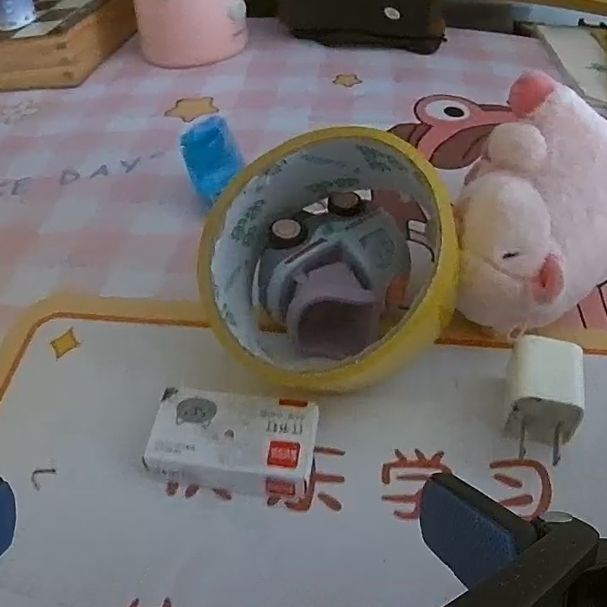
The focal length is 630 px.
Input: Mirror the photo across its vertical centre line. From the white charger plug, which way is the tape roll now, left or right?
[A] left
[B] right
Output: [B]
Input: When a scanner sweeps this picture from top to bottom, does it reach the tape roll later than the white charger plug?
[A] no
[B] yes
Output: [A]
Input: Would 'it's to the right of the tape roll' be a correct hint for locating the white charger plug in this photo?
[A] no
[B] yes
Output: [B]
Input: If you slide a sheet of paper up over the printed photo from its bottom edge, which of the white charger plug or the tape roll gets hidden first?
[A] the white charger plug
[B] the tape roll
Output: [A]
